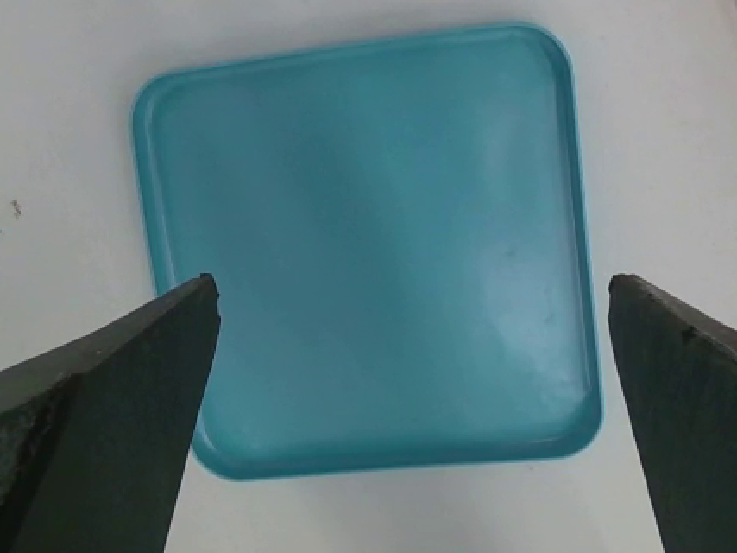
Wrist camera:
What is the Euclidean distance from the gripper fingertips to the teal lid near (361,253)?
0.151 m.
